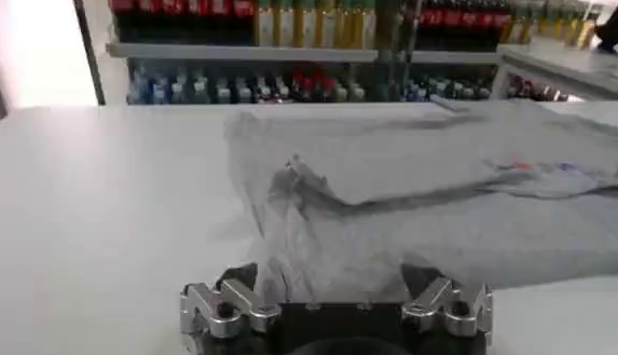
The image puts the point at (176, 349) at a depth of 18.5 centimeters.
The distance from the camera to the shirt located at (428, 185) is 33.2 centimeters.
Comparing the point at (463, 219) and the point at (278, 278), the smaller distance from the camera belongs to the point at (278, 278).
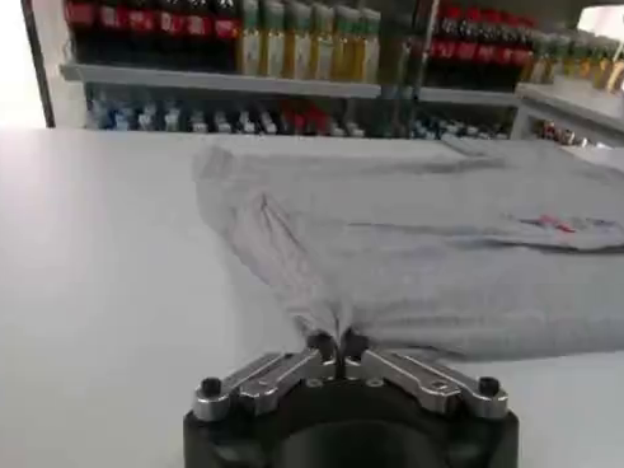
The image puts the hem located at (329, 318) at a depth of 22.2 centimeters.
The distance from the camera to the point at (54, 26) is 103.8 centimeters.
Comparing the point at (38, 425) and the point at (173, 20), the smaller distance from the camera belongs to the point at (38, 425).
